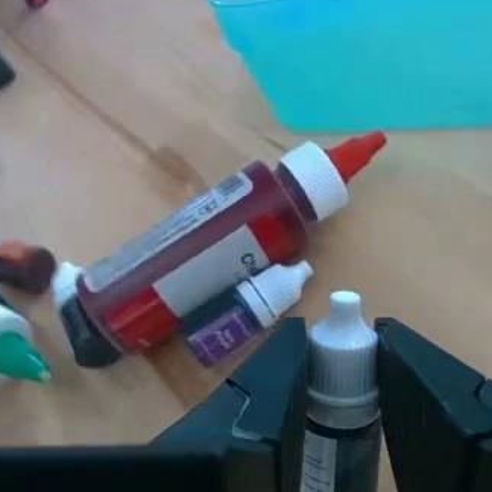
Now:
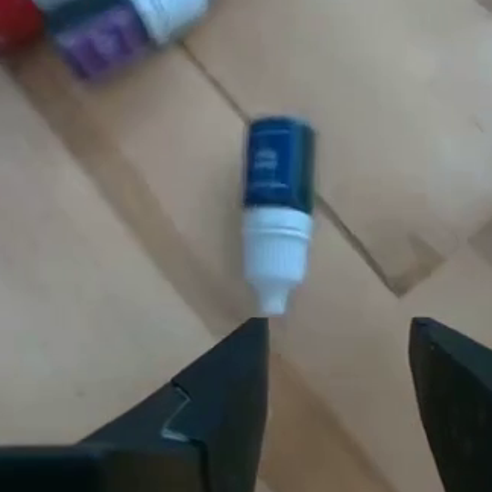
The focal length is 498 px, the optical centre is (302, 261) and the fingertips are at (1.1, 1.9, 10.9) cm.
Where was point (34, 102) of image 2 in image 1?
[171, 386]
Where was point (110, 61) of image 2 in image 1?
[229, 349]
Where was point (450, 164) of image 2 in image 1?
out of view
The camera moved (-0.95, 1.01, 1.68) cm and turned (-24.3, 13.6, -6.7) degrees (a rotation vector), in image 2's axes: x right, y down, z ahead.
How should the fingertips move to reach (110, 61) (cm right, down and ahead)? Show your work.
Match in image 1: (229, 349)
Lens distortion: small
Without the rotation = (229, 349) rotated by (24.3, -13.6, 6.7) degrees = (99, 115)
Disparity in y = 115 − 61 = 54 px
Pixels from centre = 115 − 261 = -146 px
Depth = (focal length × move down − pixels from centre × move ahead) / disparity = (498 × 1.01 − (-146) × 1.68) / 54 = (502.98 − (-245.28)) / 54 = 748.26 / 54 = 13.9 cm
Right of the camera = (x − centre x) × depth / focal length = (110 − 302) × 13.9 / 498 = -5.4 cm
Down from the camera = (y − centre y) × depth / focal length = (61 − 261) × 13.9 / 498 = -5.6 cm
From the fingertips = (right, down, depth) − fingertips = (-5.4, -5.6, 13.9) − (1.1, 1.9, 10.9) = (-6.5, -7.5, 3.0) cm
If I closed now, would that point be between the fingertips? no
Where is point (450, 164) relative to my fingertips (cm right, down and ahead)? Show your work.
Match in image 1: out of view, so can't triangulate
Estimated depth ≈ 14.0 cm
Right of the camera = (x − centre x) × depth / focal length = (450 − 302) × 14.0 / 498 = 4.2 cm
Down from the camera = (y − centre y) × depth / focal length = (164 − 261) × 14.0 / 498 = -2.7 cm
From the fingertips = (right, down, depth) − fingertips = (4.2, -2.7, 14.0) − (1.1, 1.9, 10.9) = (3.1, -4.6, 3.1) cm
If I closed now, would that point be between the fingertips? no
